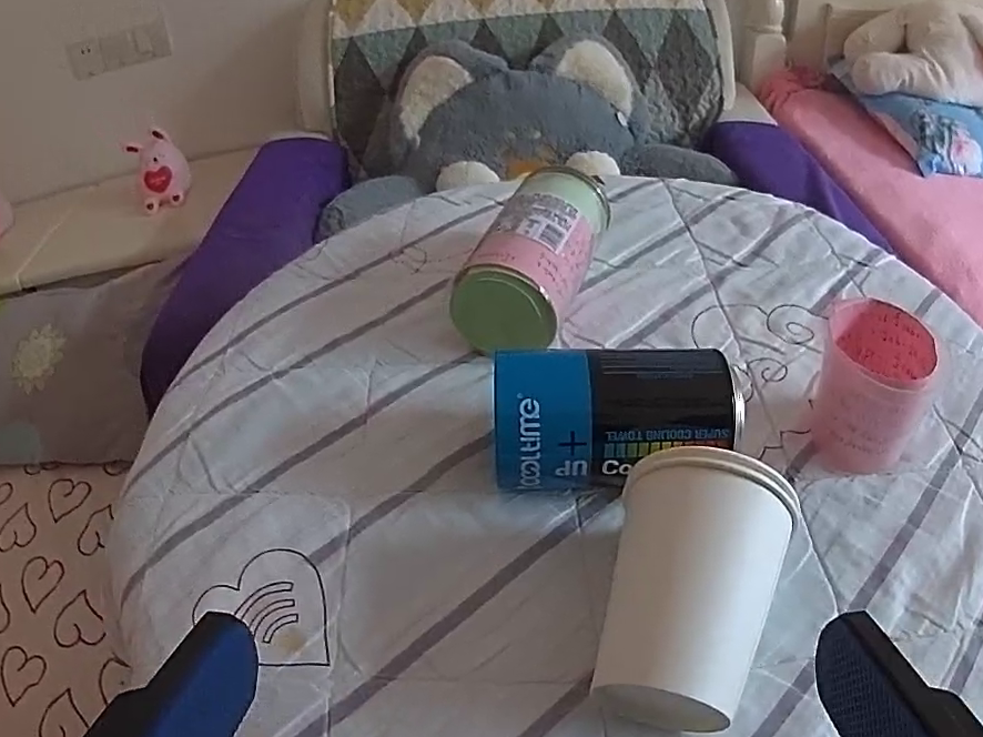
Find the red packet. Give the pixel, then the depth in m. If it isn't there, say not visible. not visible
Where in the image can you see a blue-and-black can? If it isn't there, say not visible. column 615, row 416
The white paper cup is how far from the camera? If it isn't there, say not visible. 0.233 m
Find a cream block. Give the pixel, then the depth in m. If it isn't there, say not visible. not visible
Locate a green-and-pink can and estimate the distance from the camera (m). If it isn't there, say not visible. column 531, row 264, 0.367 m
